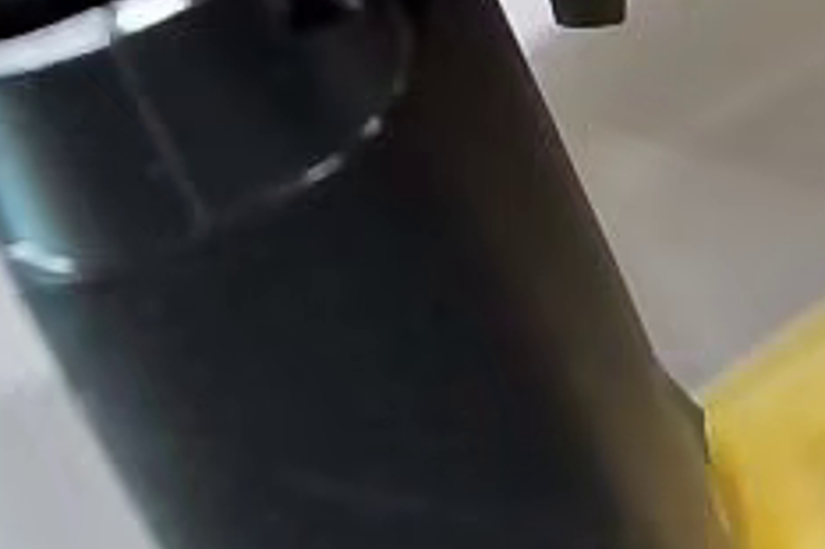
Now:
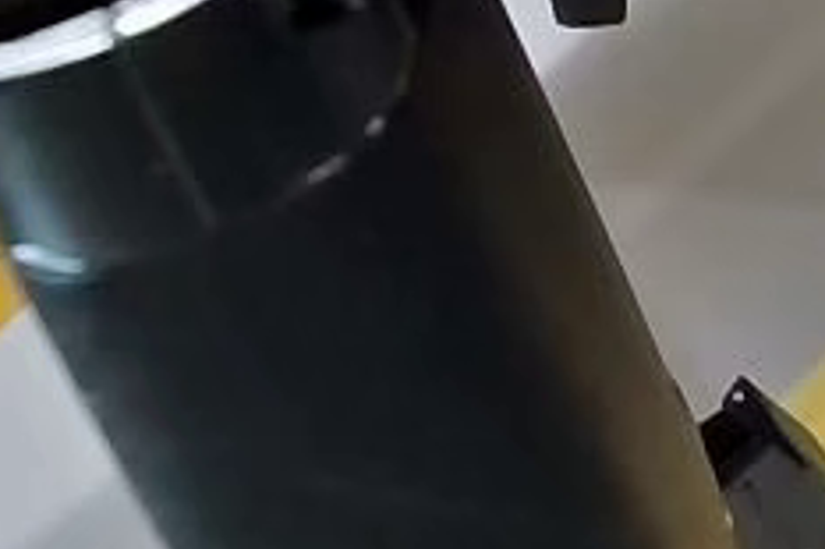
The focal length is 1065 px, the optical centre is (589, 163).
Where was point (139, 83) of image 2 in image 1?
on the gripper
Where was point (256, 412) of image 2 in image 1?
on the gripper
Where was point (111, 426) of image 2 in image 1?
on the gripper
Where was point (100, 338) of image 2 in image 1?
on the gripper
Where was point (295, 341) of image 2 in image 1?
on the gripper
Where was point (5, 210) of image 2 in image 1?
on the gripper
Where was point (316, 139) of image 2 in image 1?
on the gripper
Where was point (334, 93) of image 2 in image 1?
on the gripper
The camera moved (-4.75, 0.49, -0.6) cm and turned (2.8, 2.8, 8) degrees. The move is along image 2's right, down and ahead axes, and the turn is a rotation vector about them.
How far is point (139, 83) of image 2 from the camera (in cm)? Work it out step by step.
Match in image 1: it moves with the camera, so can't triangulate
Estimated depth: about 6.3 cm
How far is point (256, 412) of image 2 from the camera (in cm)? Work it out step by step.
Match in image 1: it moves with the camera, so can't triangulate
Estimated depth: about 6.8 cm
